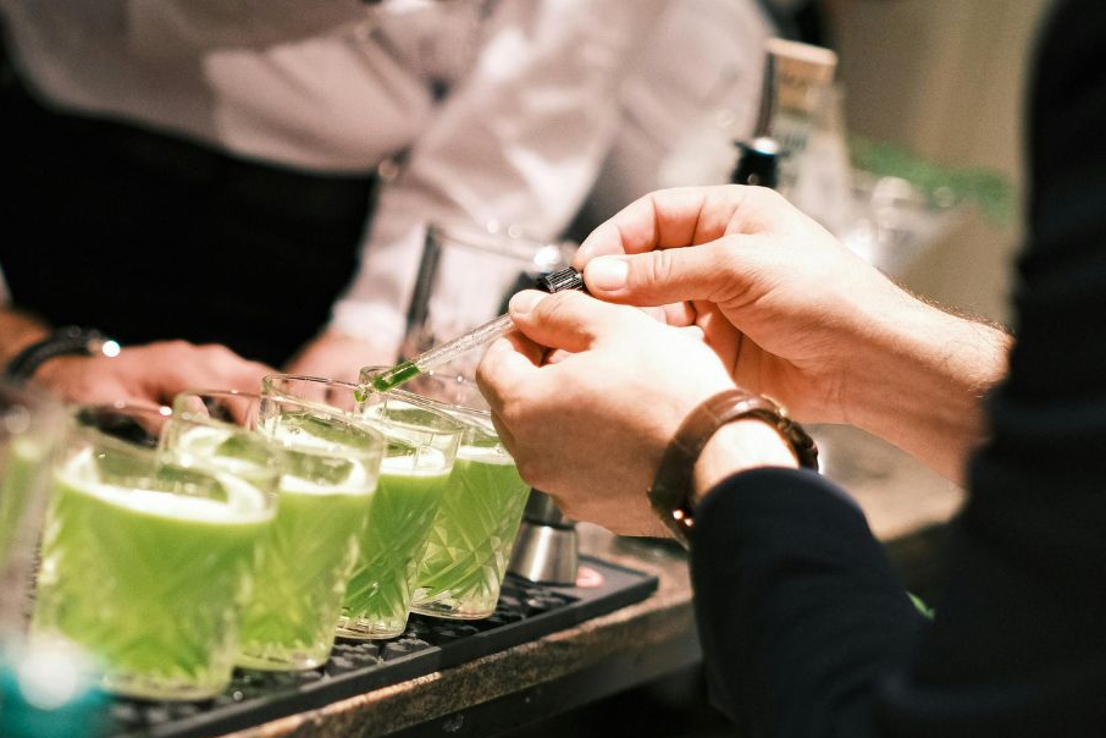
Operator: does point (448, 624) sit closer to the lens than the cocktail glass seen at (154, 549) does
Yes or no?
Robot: No.
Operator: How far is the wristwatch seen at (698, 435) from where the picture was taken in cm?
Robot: 82.1 centimetres.
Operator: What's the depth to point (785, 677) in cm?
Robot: 75.3 centimetres.
